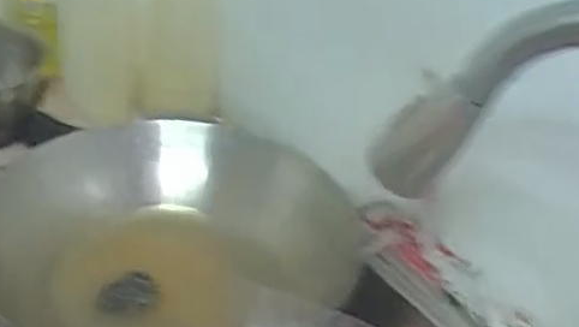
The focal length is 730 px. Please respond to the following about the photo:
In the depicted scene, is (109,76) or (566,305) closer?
(566,305)

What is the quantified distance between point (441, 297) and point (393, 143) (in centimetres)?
28.4

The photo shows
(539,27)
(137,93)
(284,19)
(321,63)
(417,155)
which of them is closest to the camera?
(539,27)

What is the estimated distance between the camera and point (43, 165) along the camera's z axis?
32.61 inches

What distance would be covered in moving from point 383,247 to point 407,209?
0.05 meters

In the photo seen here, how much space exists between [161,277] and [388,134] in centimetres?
38.7

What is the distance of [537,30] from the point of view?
41.5cm

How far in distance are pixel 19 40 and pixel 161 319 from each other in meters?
0.37

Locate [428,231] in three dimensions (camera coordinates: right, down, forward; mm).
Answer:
(140, 68, 743)

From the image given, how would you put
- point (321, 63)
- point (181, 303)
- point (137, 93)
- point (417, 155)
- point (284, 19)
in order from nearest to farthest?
point (417, 155) → point (284, 19) → point (321, 63) → point (181, 303) → point (137, 93)

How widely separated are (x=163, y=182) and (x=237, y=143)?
0.11 m

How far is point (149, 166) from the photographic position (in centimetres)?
89.5

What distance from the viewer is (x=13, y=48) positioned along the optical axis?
0.86 metres

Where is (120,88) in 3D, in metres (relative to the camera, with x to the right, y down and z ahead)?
(-0.213, -0.095, 0.920)

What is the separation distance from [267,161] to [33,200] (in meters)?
0.27

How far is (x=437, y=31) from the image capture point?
0.62 metres

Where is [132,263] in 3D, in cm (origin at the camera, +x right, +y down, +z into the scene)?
(-17.2, 11.0, 80.7)

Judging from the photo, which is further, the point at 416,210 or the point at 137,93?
the point at 137,93

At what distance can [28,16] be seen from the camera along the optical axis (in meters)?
0.86

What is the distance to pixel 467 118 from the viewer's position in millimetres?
460

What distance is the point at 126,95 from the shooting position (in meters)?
0.92

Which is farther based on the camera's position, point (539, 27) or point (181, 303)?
point (181, 303)

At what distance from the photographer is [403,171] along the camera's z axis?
1.663 ft
